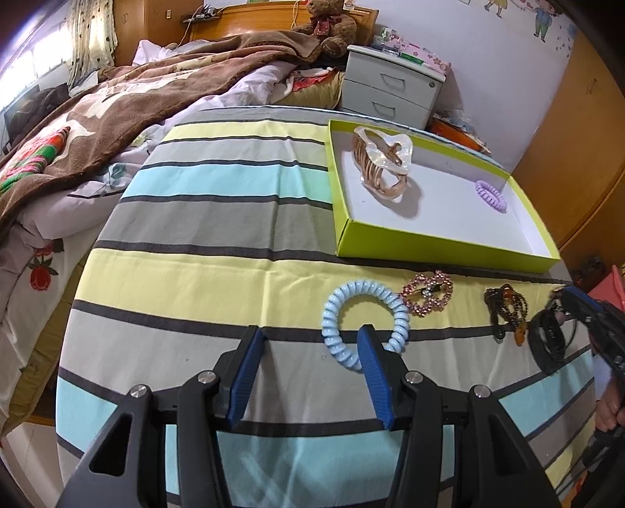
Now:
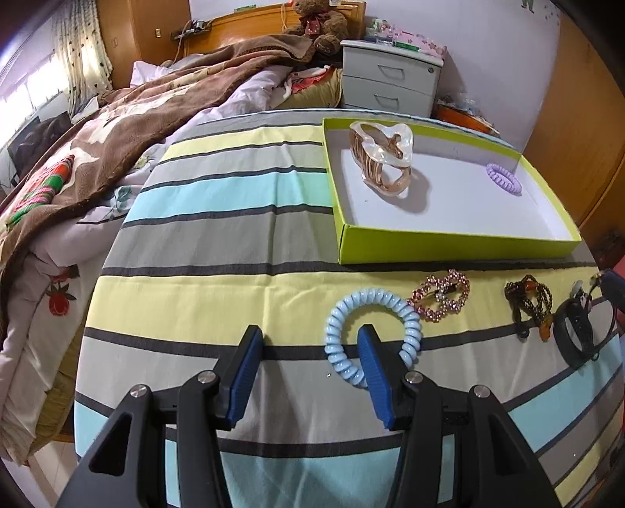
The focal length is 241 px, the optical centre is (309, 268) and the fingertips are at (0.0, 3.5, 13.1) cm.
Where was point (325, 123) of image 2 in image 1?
[331, 124]
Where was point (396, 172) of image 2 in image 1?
[392, 178]
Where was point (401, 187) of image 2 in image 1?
[397, 193]
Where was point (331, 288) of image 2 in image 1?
[329, 277]
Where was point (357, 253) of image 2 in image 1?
[355, 246]
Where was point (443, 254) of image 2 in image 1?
[431, 257]
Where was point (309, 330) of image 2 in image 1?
[307, 314]
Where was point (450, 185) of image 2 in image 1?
[441, 195]
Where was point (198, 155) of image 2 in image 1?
[202, 139]
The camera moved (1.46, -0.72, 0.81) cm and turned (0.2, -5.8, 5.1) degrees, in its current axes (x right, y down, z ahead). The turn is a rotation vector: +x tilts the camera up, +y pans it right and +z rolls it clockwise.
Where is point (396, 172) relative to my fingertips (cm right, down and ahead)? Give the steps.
Same point in image 1: (392, 178)
Lens distortion: significant, but it mostly cancels in the depth
Corrected for the turn = (392, 178) rotated by (-0.2, 5.8, -5.1) degrees = (411, 167)
Disparity in x = 411 - 396 = 15 px
Pixels from centre = 411 - 309 = 102 px
Depth = (focal length * move right - pixels from centre * move ahead) / disparity = (241 * 1.46 - 102 * 0.81) / 15 = (351.86 - 82.62) / 15 = 269.24 / 15 = 17.9 cm
Right of the camera: about 7.2 cm
Down from the camera: about -8.0 cm
From the fingertips = (right, down, depth) - fingertips = (7.2, -8.0, 17.9) - (0.0, 3.5, 13.1) = (7.2, -11.5, 4.8) cm
Between the fingers? no
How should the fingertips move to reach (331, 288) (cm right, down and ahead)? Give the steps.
Same point in image 1: (329, 277)
Lens distortion: small
Corrected for the turn = (329, 277) rotated by (-0.2, 5.8, -5.1) degrees = (355, 275)
Disparity in x = 355 - 331 = 24 px
Pixels from centre = 355 - 309 = 46 px
Depth = (focal length * move right - pixels from centre * move ahead) / disparity = (241 * 1.46 - 46 * 0.81) / 24 = (351.86 - 37.26) / 24 = 314.6 / 24 = 13.1 cm
Right of the camera = (x - centre x) * depth / focal length = (331 - 309) * 13.1 / 241 = 1.2 cm
Down from the camera = (y - centre y) * depth / focal length = (288 - 268) * 13.1 / 241 = 1.1 cm
From the fingertips = (right, down, depth) - fingertips = (1.2, 1.1, 13.1) - (0.0, 3.5, 13.1) = (1.2, -2.4, 0.0) cm
Between the fingers? no
